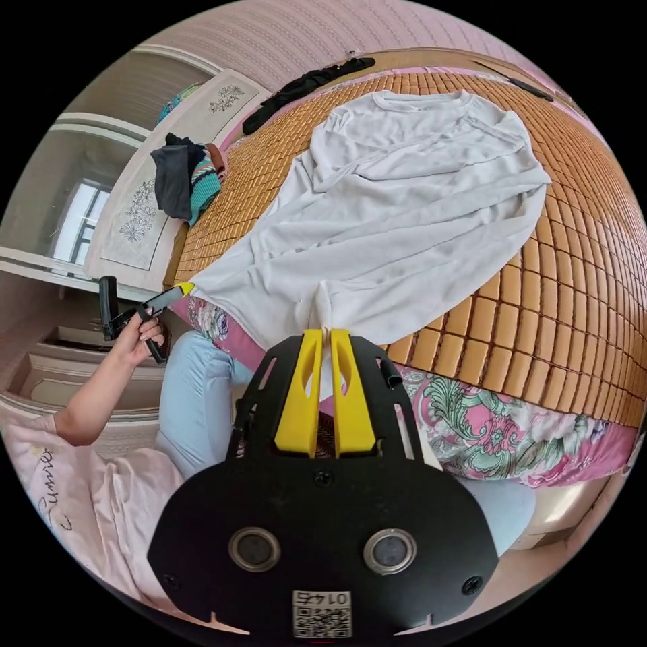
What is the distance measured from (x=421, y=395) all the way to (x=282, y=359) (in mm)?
184

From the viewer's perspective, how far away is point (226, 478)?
0.041 meters

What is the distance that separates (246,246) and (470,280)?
379 mm

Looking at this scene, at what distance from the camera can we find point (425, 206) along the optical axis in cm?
19.8

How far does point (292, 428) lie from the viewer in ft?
0.206

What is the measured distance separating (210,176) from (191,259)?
42.9 cm

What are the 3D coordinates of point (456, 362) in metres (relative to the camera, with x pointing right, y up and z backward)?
(0.149, -0.036, -0.182)

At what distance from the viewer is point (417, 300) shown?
0.202 m

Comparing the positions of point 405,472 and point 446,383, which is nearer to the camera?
point 405,472

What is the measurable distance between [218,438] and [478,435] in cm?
53.3

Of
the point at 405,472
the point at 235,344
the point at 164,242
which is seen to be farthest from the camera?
the point at 164,242

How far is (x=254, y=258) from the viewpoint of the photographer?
319mm

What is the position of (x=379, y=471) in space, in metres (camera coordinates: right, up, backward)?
(0.016, -0.041, -0.045)

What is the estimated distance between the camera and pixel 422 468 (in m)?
0.044

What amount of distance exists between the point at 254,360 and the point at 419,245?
36.5cm

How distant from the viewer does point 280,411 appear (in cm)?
6.8

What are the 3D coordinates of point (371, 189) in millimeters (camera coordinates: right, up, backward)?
(70, 211, -233)

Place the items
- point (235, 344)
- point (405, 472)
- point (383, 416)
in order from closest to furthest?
point (405, 472)
point (383, 416)
point (235, 344)

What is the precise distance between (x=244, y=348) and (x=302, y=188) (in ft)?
1.203

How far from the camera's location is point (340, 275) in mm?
249

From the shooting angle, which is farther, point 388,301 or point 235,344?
point 235,344

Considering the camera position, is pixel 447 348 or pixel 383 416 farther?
pixel 447 348

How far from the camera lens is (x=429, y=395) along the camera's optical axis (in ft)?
0.639
